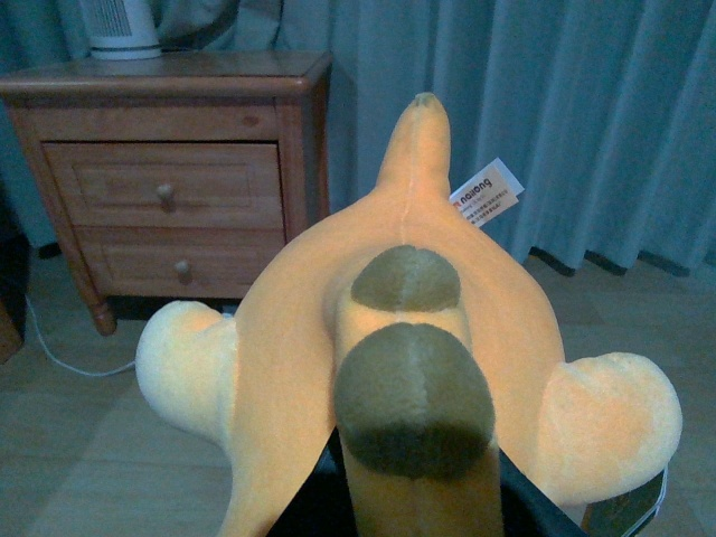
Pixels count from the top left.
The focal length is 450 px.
the orange-yellow plush toy at <291, 336> observed depth: 5 in
camera-to-nightstand at <168, 123> distance: 27 in
point <650, 30> camera range: 33 in
point <47, 382> depth estimate: 33 in
viewer distance to point <595, 107>: 36 in
